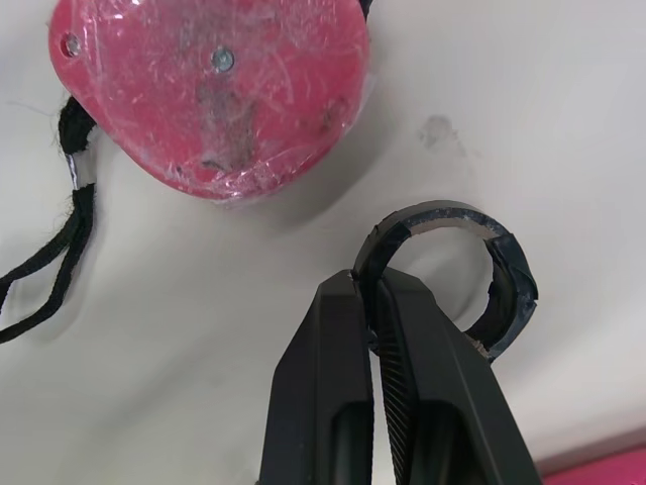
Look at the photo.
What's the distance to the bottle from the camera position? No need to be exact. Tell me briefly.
No bottle in view, so I can't say.
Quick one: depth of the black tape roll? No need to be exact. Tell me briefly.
I'd say 9 cm.
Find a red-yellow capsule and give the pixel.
I can't tell, because I don't see any red-yellow capsule.
